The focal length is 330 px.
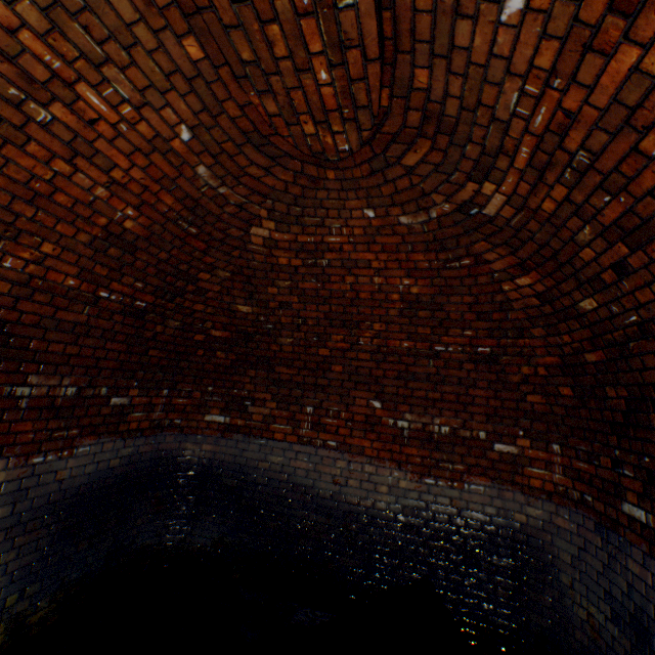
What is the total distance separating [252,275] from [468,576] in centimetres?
395

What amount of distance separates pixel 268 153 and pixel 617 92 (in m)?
2.05

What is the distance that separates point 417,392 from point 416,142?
2548 mm

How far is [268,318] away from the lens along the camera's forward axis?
407cm

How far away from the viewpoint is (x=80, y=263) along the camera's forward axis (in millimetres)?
2586

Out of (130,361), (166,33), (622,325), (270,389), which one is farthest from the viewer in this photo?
(270,389)

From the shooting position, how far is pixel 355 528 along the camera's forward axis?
3721 millimetres

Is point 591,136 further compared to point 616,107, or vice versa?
point 591,136

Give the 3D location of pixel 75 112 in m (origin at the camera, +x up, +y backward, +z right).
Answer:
(1.24, -1.88, -1.45)

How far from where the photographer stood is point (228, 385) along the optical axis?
14.2 feet

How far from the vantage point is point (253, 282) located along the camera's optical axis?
3.85m

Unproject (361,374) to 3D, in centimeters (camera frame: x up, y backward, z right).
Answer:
(-56, -391, 41)

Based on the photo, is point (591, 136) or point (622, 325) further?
point (622, 325)

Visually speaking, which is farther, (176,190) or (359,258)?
(359,258)

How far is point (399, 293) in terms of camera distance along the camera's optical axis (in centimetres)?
348

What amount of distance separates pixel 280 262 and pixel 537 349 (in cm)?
274

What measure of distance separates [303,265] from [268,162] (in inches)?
46.9

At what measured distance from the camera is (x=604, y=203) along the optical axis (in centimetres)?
173

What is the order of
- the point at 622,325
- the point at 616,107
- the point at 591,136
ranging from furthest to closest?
the point at 622,325 → the point at 591,136 → the point at 616,107

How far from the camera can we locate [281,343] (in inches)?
162

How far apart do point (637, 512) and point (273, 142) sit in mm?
3682

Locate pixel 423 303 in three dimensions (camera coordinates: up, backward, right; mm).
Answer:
(255, -3475, 1015)

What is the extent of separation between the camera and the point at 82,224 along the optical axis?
95.0 inches
